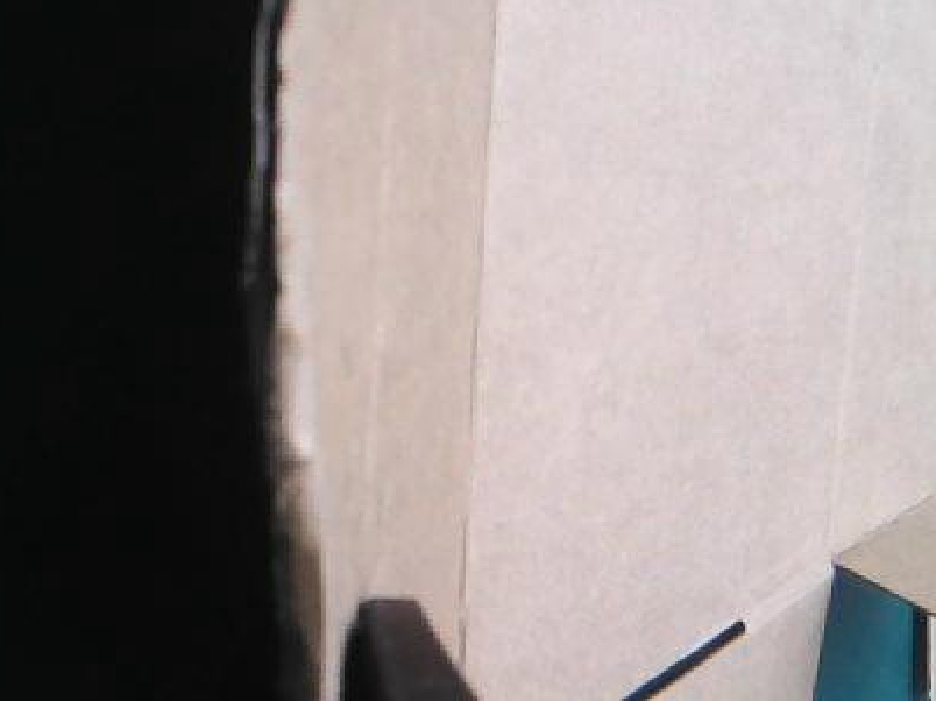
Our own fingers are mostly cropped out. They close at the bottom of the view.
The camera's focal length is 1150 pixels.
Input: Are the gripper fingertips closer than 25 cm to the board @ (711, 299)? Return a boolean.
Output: True
